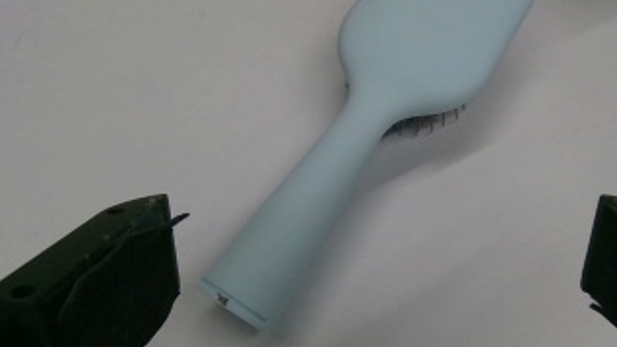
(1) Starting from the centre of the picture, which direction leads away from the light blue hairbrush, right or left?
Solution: left
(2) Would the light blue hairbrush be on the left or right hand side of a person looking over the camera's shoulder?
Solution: right
